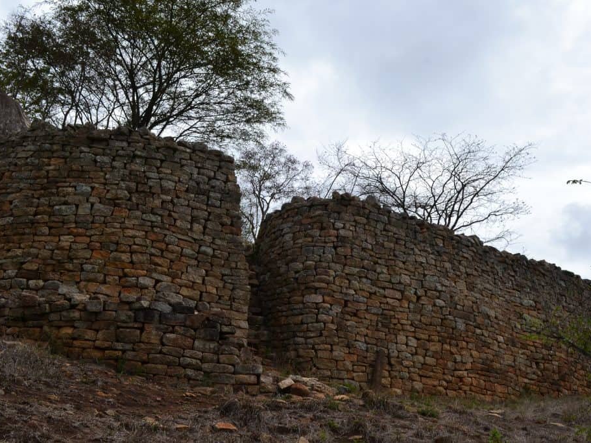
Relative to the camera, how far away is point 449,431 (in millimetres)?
8180

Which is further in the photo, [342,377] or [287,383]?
[342,377]

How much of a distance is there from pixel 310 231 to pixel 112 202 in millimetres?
3622

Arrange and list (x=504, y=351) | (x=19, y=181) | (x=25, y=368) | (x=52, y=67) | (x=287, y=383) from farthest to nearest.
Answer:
(x=52, y=67) → (x=504, y=351) → (x=19, y=181) → (x=287, y=383) → (x=25, y=368)

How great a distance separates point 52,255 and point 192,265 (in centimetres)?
198

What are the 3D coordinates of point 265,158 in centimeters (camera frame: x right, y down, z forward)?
(-89, -187, 2050)

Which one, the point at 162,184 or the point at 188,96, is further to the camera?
the point at 188,96

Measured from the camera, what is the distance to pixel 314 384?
940cm

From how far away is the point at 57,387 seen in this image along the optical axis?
7220 millimetres

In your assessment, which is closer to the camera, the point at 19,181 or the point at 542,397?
the point at 19,181

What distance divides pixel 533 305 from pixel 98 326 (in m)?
10.2

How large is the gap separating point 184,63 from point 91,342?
28.5ft

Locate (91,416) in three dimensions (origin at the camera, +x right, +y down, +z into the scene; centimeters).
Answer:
(-194, 186, 660)

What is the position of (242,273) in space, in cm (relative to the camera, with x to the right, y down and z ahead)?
(-82, 80, 1070)

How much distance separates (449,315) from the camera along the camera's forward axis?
1308cm

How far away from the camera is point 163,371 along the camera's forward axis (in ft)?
28.1

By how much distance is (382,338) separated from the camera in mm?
11936

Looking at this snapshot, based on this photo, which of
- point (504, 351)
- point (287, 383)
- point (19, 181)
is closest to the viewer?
point (287, 383)

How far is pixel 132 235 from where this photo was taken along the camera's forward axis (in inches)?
402

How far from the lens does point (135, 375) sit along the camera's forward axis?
8.41m

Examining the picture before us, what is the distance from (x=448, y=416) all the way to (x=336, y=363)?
2.46 metres

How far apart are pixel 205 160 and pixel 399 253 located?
163 inches

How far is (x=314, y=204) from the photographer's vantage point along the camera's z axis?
1264cm
